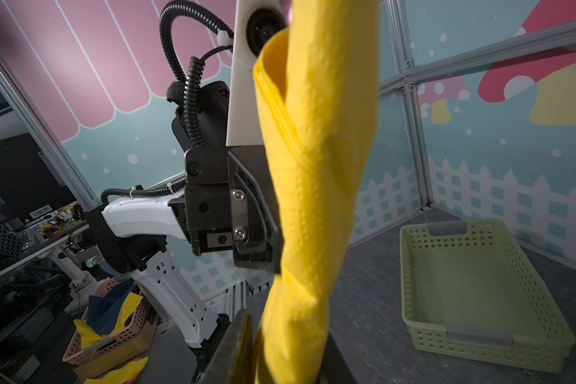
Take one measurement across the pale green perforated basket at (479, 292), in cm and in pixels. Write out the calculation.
True span ≈ 30.3 cm
Edges: (485, 219), (489, 362)
Span in pixels = sqrt((489 - 485)^2 + (362 - 219)^2) = 143 px
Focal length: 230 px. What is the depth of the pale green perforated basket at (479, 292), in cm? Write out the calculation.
Distance from the camera = focal length * true span / span in pixels = 230 * 30.3 / 143 = 48.7 cm
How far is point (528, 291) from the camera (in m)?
0.417
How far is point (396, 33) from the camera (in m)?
0.672
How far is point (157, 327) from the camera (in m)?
0.785
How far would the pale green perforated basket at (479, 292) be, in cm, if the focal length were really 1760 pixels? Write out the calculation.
Distance from the camera = focal length * true span / span in pixels = 1760 * 30.3 / 143 = 372.9 cm
